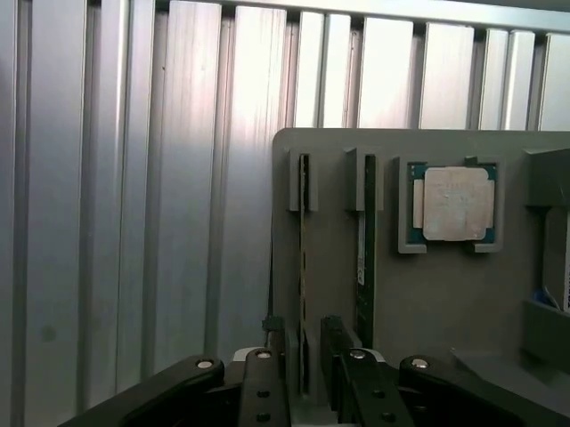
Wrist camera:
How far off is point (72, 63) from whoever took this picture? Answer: Close to 21 centimetres.
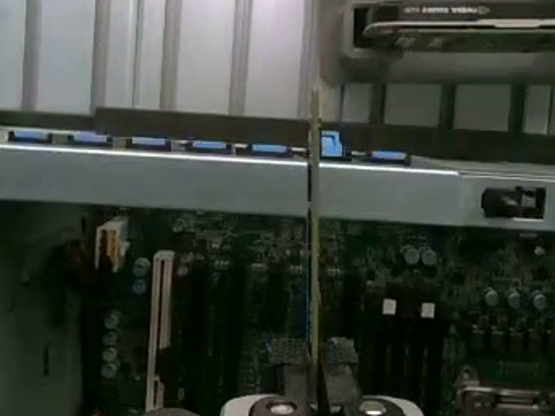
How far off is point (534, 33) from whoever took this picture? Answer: Close to 27 centimetres.
